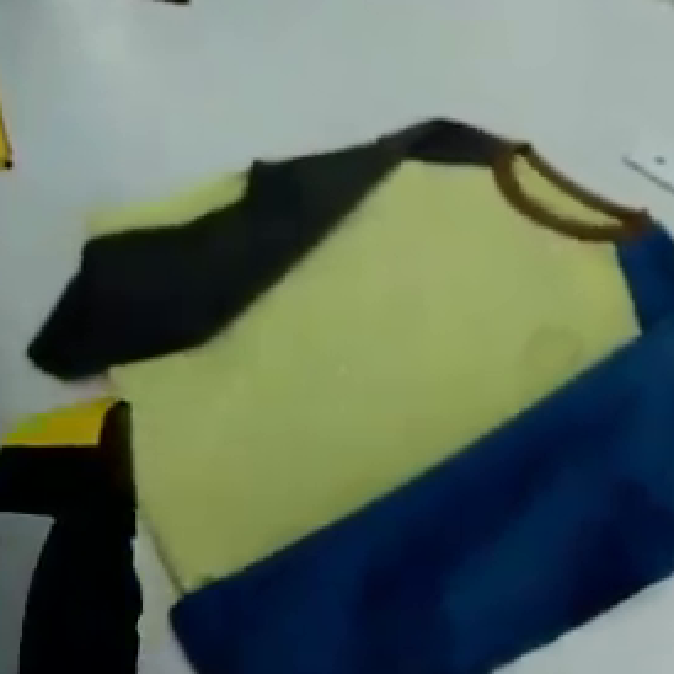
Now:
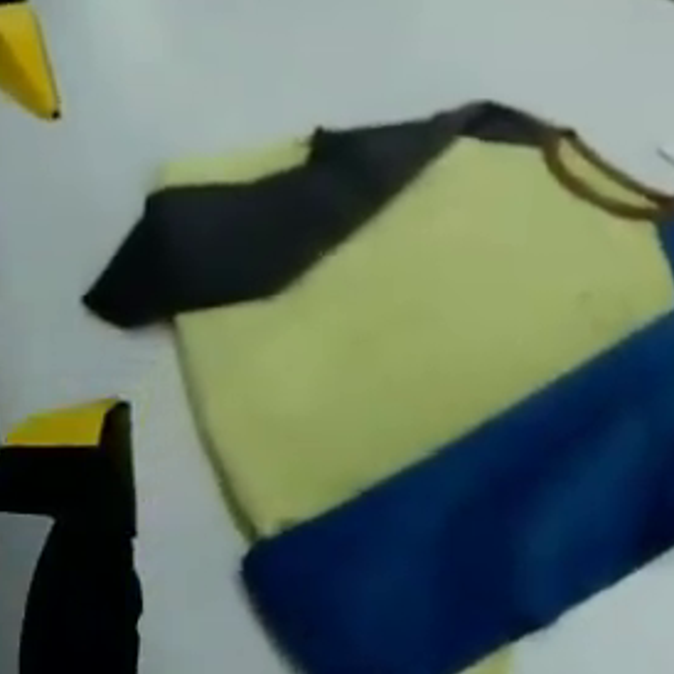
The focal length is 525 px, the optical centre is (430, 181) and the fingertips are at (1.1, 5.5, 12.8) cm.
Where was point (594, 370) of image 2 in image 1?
[543, 411]
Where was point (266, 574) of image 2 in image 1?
[193, 626]
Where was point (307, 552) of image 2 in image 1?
[231, 606]
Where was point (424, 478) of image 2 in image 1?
[350, 532]
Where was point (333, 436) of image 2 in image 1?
[260, 490]
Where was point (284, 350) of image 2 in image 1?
[217, 400]
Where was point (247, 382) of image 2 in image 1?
[178, 435]
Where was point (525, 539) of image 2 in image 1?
[448, 599]
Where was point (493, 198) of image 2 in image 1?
[438, 225]
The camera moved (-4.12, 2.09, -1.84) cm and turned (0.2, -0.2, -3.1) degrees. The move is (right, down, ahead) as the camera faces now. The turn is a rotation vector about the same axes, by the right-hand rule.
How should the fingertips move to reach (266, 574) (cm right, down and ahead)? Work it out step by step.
Same point in image 1: (193, 626)
Lens distortion: too large to triangulate
Depth by eye ≈ 15.5 cm
Right of the camera ≈ -6.4 cm
Down from the camera ≈ 15.4 cm
Offset = (right, down, depth) - fingertips = (-6.4, 15.4, 15.5) - (1.1, 5.5, 12.8) = (-7.5, 9.9, 2.7) cm
Would the fingertips close on that exact spot? no
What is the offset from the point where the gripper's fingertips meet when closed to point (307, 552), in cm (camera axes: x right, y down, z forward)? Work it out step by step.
Same point in image 1: (231, 606)
Lens distortion: too large to triangulate
Depth by eye ≈ 16.5 cm
Right of the camera ≈ -4.8 cm
Down from the camera ≈ 14.7 cm
Offset = (right, down, depth) - fingertips = (-4.8, 14.7, 16.5) - (1.1, 5.5, 12.8) = (-5.9, 9.2, 3.7) cm
Would the fingertips close on that exact spot? no
